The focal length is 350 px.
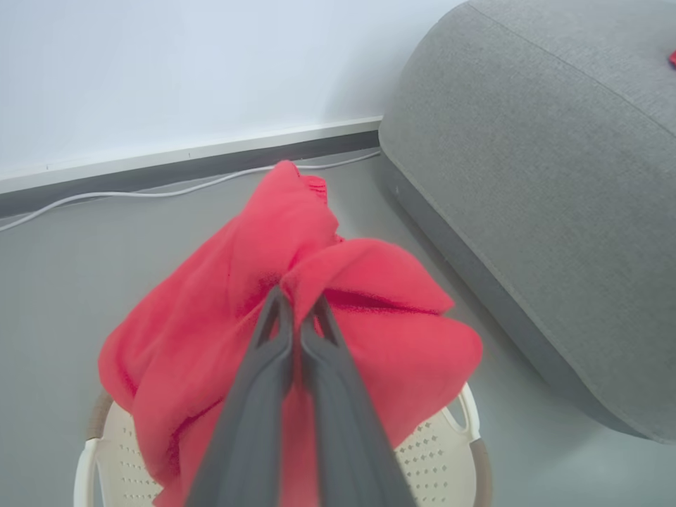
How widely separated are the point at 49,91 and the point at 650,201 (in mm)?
681

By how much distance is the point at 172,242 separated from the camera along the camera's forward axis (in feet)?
1.75

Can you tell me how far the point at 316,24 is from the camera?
53.4 cm

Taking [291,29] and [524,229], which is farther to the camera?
[291,29]

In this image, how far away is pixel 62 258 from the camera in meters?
0.47

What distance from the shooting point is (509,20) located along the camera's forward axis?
420 mm

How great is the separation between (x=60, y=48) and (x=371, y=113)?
0.55 m

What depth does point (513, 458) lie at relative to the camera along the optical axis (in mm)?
447

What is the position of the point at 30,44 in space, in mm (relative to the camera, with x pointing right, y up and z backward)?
(-363, 250, -366)

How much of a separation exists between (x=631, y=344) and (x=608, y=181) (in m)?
0.16

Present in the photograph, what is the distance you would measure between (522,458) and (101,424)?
0.49m

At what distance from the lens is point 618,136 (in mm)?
334

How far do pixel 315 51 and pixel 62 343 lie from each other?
1.884 ft

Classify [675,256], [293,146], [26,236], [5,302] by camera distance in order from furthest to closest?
1. [293,146]
2. [26,236]
3. [5,302]
4. [675,256]

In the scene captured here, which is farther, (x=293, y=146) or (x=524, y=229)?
(x=293, y=146)

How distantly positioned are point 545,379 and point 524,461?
110 millimetres

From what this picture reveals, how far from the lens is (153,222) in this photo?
55.1 centimetres

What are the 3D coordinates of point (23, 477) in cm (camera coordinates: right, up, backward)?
(-33.4, -23.9, -31.0)

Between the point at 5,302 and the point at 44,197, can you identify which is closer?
the point at 5,302

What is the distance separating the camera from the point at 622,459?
47.6 cm

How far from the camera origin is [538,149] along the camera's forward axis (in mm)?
388

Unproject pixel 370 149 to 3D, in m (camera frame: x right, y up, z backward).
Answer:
(0.074, 0.236, -0.805)

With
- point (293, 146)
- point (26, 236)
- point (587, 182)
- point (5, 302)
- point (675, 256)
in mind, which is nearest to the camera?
point (675, 256)
